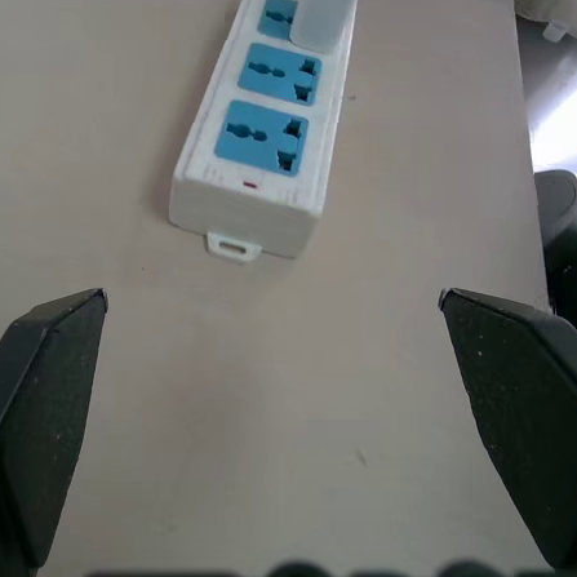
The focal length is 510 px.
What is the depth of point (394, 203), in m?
0.241
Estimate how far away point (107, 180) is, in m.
0.229
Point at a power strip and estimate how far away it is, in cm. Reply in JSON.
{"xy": [248, 189], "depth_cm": 19.1}
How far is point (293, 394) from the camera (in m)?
0.188
